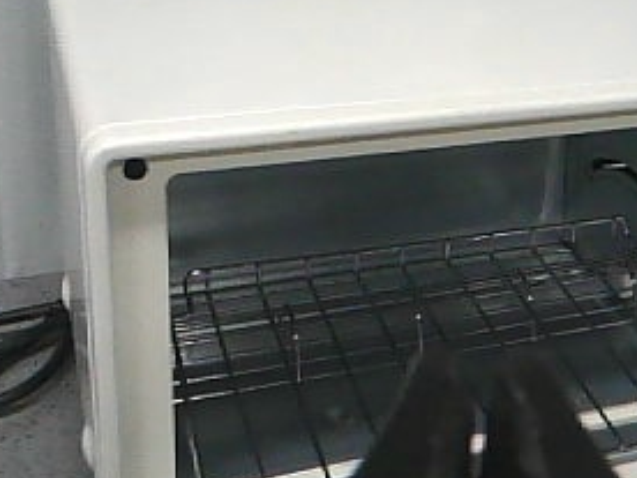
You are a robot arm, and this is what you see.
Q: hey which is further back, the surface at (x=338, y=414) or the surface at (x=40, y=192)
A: The surface at (x=40, y=192)
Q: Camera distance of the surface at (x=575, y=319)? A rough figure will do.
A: 0.59 m
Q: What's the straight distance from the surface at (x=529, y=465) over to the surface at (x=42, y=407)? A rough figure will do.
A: 0.53 m
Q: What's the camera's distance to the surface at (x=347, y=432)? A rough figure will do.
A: 0.50 m
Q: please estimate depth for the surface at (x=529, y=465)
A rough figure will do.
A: 0.09 m
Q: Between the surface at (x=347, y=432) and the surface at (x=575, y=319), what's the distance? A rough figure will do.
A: 0.16 m
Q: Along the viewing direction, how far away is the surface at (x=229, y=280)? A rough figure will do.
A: 0.61 m
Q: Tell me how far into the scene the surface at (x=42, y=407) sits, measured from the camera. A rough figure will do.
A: 0.60 m
